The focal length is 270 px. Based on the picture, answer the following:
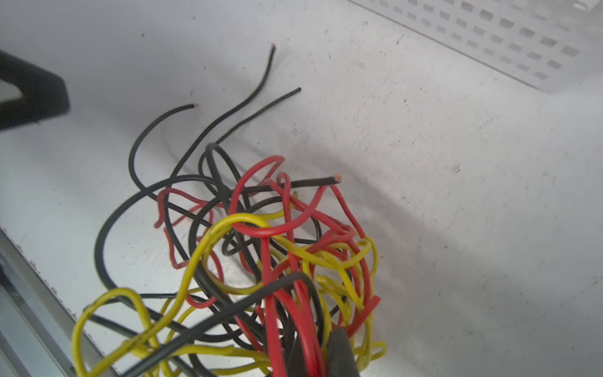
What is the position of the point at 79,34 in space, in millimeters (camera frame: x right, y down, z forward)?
(-226, -147, 280)

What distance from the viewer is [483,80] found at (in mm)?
179

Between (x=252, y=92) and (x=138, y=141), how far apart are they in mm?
106

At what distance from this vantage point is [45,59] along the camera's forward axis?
281mm

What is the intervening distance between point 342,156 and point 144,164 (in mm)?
167

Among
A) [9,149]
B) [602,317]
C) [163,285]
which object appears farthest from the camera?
[9,149]

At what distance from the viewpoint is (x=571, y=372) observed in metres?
0.129

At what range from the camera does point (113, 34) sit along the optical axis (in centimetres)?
27.0

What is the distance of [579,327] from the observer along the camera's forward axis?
0.436ft

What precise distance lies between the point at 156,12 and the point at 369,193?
26.2cm

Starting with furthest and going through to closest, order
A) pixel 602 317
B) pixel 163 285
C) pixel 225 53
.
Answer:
pixel 225 53 → pixel 163 285 → pixel 602 317

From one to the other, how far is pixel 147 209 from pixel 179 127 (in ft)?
0.225

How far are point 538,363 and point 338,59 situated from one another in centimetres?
21.9

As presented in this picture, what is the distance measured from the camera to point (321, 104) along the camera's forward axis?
20.4 centimetres

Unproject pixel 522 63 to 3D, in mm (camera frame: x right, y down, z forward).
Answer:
(133, -71, 158)

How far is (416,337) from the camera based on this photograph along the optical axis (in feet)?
0.503

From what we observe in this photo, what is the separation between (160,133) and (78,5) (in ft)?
0.607

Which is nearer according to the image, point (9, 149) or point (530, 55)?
point (530, 55)

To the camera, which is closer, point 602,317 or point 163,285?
point 602,317

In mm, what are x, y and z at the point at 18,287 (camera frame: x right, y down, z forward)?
(-229, 75, 220)

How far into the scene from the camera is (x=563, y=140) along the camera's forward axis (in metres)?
0.158

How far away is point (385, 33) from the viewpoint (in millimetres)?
205

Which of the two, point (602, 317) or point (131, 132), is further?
point (131, 132)
